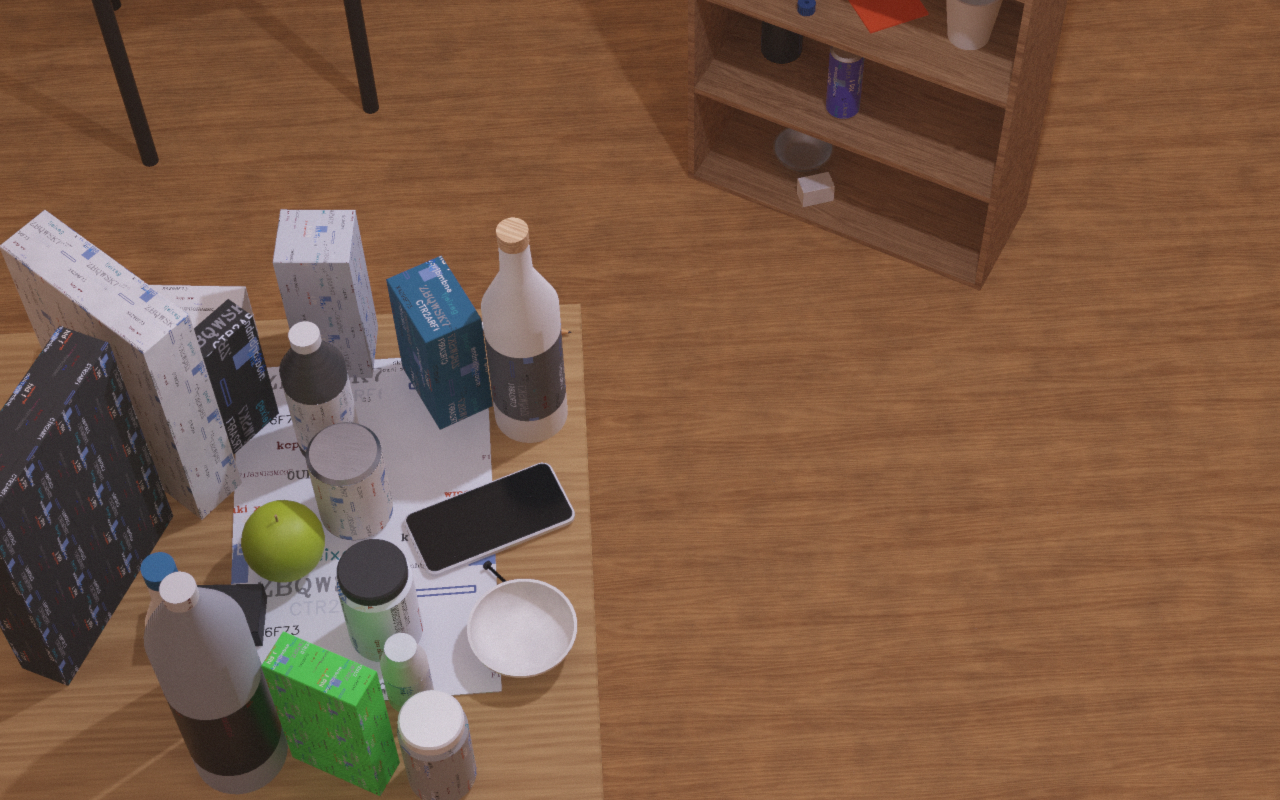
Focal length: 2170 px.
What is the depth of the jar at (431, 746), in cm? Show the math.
True size ≈ 6.2 cm
Opposite edges: (401, 752), (470, 740)
Size in the image = √((470 - 401)² + (752 - 740)²) = 70 px
Depth = focal length · true size / size in the image = 2170 · 6.2 / 70 = 192.2 cm
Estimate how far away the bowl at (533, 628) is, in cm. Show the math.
True size ≈ 10.5 cm
Opposite edges: (467, 628), (576, 628)
Size in the image = 576 - 467 = 109 px
Depth = focal length · true size / size in the image = 2170 · 10.5 / 109 = 209.0 cm
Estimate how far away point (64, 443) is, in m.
1.935
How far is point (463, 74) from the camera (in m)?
3.747
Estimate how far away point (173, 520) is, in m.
2.200
